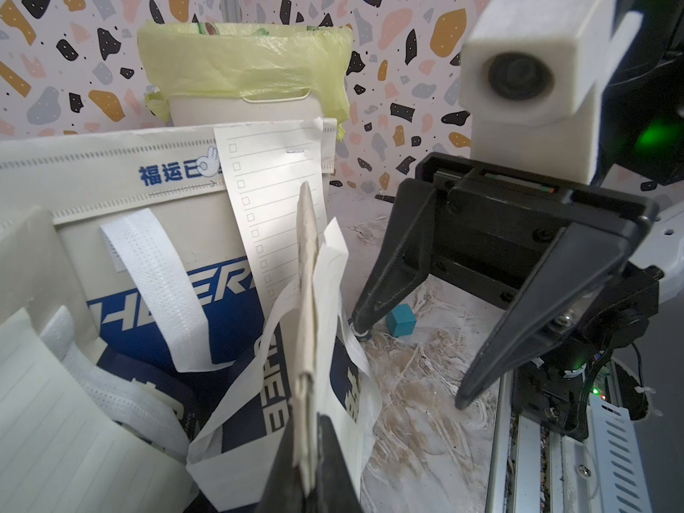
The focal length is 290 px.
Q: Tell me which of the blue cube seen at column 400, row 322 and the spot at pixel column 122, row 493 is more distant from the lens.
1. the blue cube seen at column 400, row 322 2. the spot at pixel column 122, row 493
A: 1.
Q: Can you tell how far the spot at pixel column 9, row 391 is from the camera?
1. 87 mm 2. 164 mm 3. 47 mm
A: 1.
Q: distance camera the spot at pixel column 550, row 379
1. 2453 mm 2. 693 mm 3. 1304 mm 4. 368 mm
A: 4.
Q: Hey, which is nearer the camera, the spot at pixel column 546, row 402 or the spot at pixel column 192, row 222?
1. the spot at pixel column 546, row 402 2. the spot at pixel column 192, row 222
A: 2.
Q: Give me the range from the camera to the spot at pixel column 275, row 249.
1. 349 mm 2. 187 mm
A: 2.
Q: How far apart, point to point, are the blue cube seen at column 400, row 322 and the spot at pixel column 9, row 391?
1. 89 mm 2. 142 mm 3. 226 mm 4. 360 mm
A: 4.
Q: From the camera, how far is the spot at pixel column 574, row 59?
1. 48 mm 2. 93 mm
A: 2.
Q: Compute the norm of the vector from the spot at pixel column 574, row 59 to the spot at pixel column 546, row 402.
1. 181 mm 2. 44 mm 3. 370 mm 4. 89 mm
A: 3.
